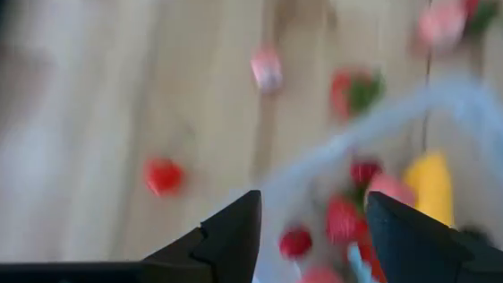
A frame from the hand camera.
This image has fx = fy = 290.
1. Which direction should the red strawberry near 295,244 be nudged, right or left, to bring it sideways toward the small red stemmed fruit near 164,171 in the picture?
left
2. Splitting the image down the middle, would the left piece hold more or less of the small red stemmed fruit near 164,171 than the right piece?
more
